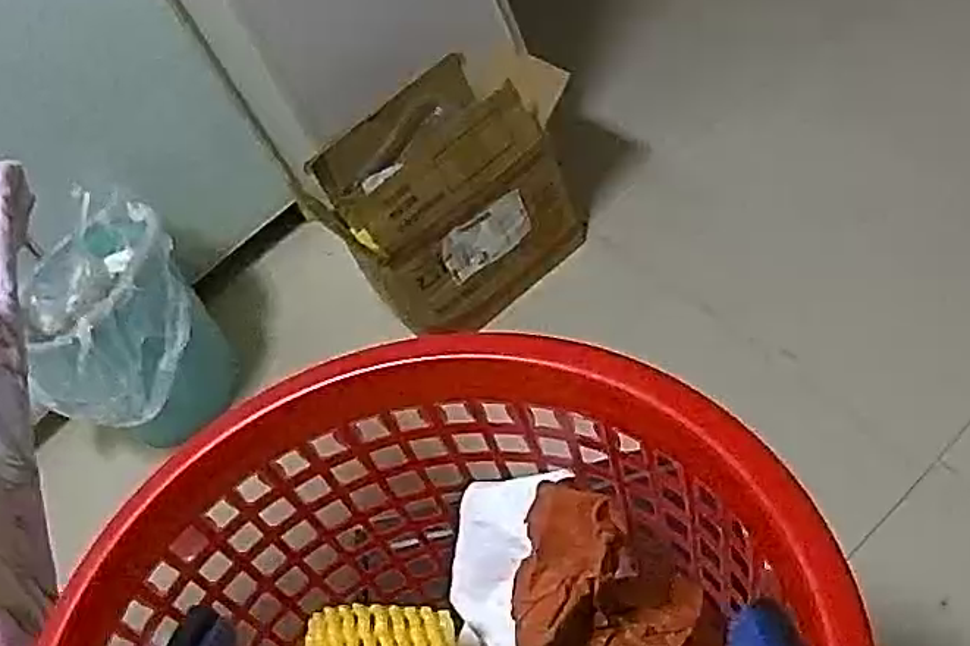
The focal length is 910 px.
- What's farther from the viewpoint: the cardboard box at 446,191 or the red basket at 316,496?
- Farther: the cardboard box
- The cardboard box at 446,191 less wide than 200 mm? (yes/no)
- No
